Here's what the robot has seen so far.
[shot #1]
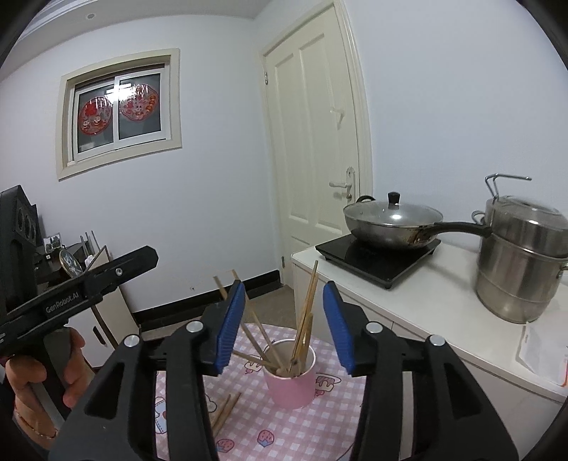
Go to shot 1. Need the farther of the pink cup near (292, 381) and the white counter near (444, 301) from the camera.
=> the white counter
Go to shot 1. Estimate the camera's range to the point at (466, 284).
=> 41.5 cm
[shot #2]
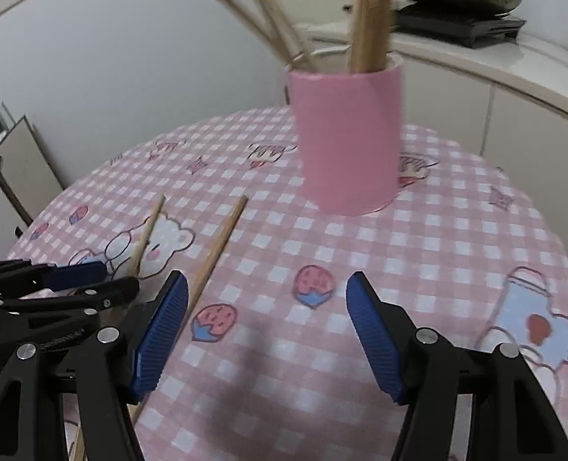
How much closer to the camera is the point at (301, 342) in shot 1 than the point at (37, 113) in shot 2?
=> 73.5 cm
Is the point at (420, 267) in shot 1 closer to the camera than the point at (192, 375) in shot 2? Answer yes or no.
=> no
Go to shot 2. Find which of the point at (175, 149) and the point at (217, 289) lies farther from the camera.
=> the point at (175, 149)
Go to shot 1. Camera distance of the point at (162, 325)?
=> 146.9 cm
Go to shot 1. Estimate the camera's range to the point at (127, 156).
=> 119.5 cm
